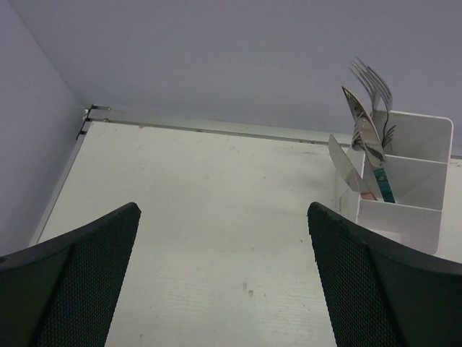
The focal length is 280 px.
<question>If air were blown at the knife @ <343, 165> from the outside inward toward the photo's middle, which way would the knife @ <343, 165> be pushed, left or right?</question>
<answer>Left.</answer>
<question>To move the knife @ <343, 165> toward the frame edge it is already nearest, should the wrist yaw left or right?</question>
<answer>Left.</answer>
